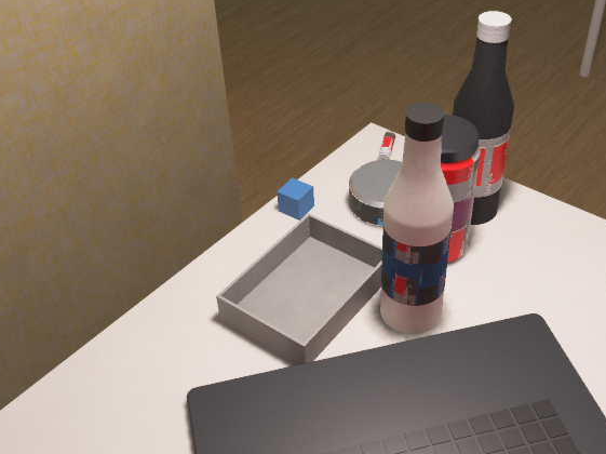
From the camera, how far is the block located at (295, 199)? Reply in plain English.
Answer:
In camera coordinates, the block located at (295, 199) has a depth of 84.4 centimetres.
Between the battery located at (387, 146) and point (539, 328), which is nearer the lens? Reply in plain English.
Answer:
Of point (539, 328) and the battery located at (387, 146), nearest the camera position is point (539, 328).
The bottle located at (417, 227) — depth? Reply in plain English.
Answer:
Measured from the camera, the bottle located at (417, 227) is 64.1 centimetres away.
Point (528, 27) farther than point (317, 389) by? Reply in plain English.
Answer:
In this image, point (528, 27) is behind point (317, 389) by roughly 187.6 centimetres.
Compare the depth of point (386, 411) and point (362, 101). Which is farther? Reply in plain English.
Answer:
Between point (386, 411) and point (362, 101), the object deeper in the scene is point (362, 101).
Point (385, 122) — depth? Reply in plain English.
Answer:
Point (385, 122) appears at a camera distance of 217.5 centimetres.
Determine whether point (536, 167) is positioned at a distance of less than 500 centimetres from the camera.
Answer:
yes
